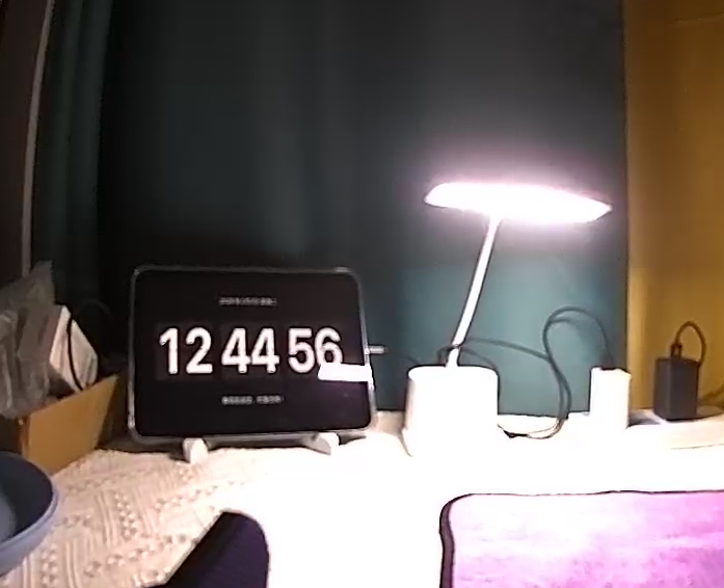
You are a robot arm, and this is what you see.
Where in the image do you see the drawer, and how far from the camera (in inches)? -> I don't see any drawer in this image.
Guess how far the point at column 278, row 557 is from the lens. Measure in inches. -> 15.9 inches
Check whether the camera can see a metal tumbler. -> no
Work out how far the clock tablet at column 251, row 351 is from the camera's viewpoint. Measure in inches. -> 25.5 inches
